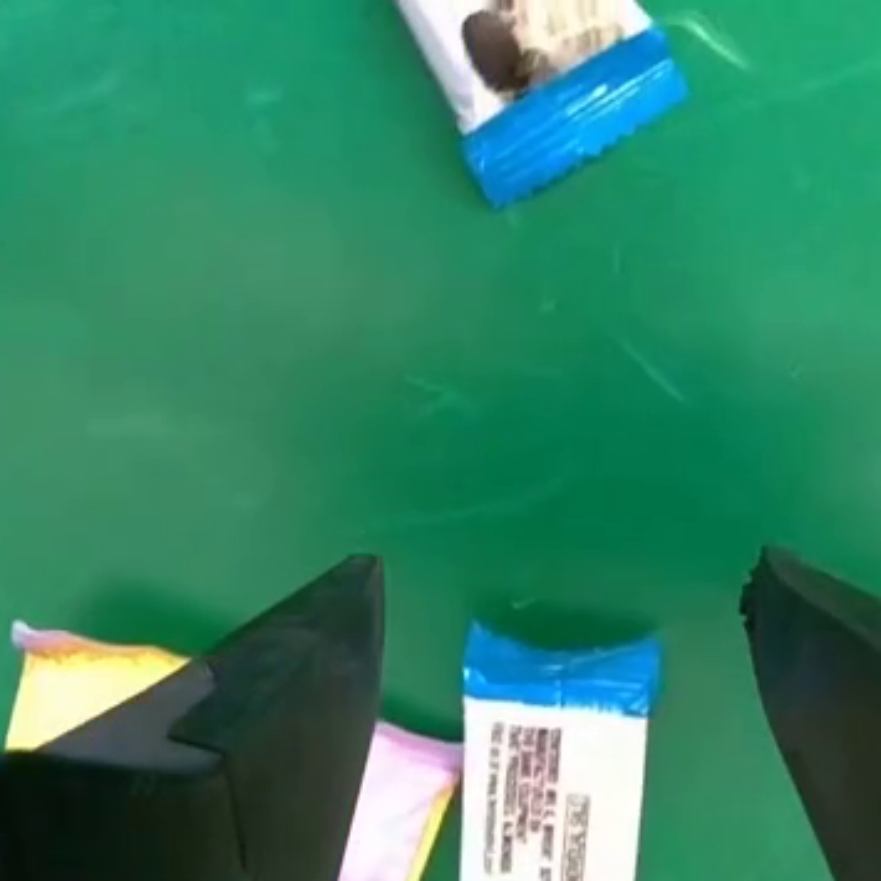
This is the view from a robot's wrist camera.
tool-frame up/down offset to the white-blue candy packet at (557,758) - 4 cm down
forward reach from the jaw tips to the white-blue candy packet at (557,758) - 1 cm
